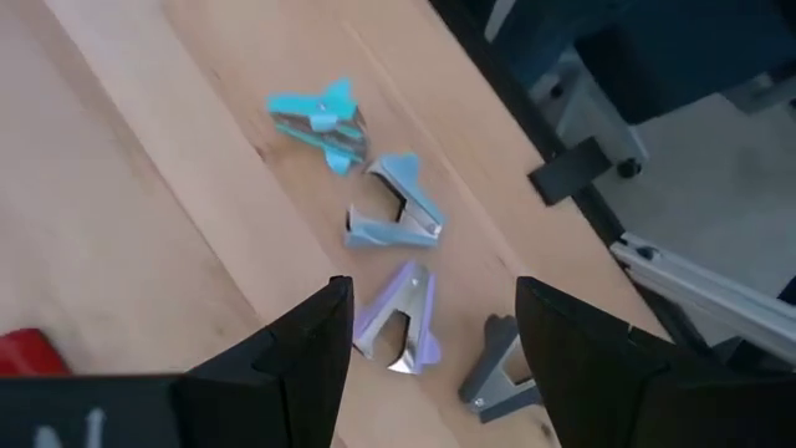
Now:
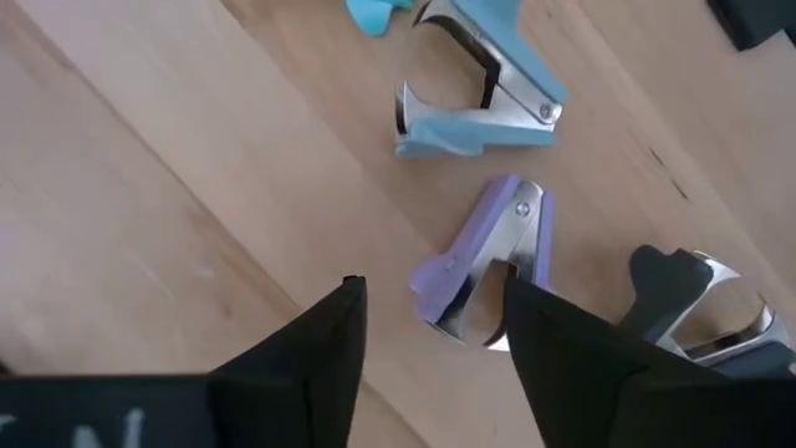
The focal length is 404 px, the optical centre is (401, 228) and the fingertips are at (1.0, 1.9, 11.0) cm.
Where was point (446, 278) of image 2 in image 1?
[365, 319]
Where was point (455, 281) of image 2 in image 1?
[371, 321]
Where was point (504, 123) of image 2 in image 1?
[408, 231]
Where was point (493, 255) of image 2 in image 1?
[395, 307]
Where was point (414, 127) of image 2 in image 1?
[355, 227]
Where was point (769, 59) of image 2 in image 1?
[564, 211]
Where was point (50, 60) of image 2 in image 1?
[144, 165]
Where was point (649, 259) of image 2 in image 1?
[493, 321]
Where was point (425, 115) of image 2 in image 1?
[363, 222]
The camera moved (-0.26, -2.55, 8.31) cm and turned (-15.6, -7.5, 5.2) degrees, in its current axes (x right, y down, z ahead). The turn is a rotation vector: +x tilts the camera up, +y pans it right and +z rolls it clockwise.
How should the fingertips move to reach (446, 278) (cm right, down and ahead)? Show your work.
Same point in image 1: (365, 319)
Lens distortion: small
Corrected for the turn = (365, 319) rotated by (15.6, 7.5, -5.2) degrees = (422, 208)
Disparity in y = 208 - 278 = -70 px
Pixels from centre = 208 - 228 = -20 px
Depth = (focal length × move down - pixels from centre × move ahead) / disparity = (404 × (-2.55) - (-20) × 8.31) / (-70) = (-1030.2 - (-166.2)) / (-70) = -864 / (-70) = 12.3 cm
Right of the camera = (x - centre x) × depth / focal length = (446 - 401) × 12.3 / 404 = 1.4 cm
Down from the camera = (y - centre y) × depth / focal length = (278 - 228) × 12.3 / 404 = 1.5 cm
From the fingertips = (right, down, depth) - fingertips = (1.4, 1.5, 12.3) - (1.0, 1.9, 11.0) = (0.4, -0.4, 1.3) cm
Is that point where the fingertips would close? maybe
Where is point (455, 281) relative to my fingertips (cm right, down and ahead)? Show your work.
Same point in image 1: (371, 321)
Lens distortion: small
Corrected for the turn = (371, 321) rotated by (15.6, 7.5, -5.2) degrees = (428, 209)
Disparity in y = 209 - 281 = -72 px
Pixels from centre = 209 - 228 = -19 px
Depth = (focal length × move down - pixels from centre × move ahead) / disparity = (404 × (-2.55) - (-19) × 8.31) / (-72) = (-1030.2 - (-157.89)) / (-72) = -872.31 / (-72) = 12.1 cm
Right of the camera = (x - centre x) × depth / focal length = (455 - 401) × 12.1 / 404 = 1.6 cm
Down from the camera = (y - centre y) × depth / focal length = (281 - 228) × 12.1 / 404 = 1.6 cm
From the fingertips = (right, down, depth) - fingertips = (1.6, 1.6, 12.1) - (1.0, 1.9, 11.0) = (0.6, -0.3, 1.1) cm
Is that point where the fingertips would close? maybe
